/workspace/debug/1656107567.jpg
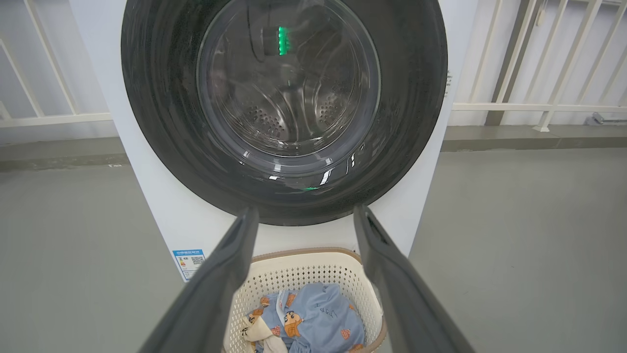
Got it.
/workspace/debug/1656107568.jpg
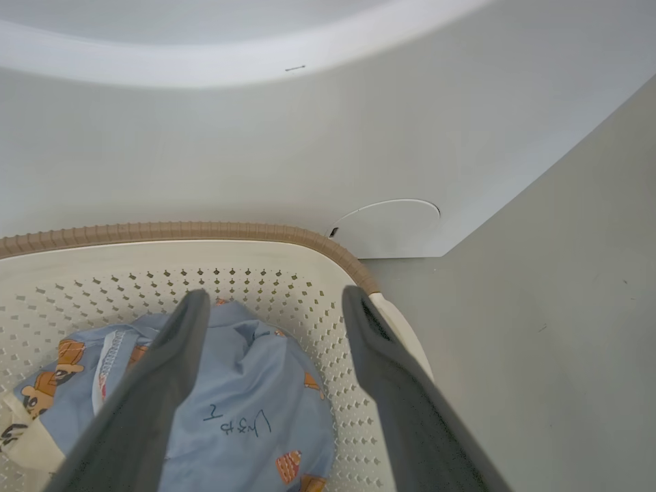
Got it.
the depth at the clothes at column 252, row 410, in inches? 8.5 inches
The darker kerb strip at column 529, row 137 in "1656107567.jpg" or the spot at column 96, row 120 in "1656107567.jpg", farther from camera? The darker kerb strip at column 529, row 137 in "1656107567.jpg"
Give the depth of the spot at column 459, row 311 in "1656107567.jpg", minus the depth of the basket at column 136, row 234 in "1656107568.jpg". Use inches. 12.6 inches
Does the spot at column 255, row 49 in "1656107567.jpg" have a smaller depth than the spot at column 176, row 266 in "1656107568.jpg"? No
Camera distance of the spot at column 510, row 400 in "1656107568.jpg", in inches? 14.7 inches
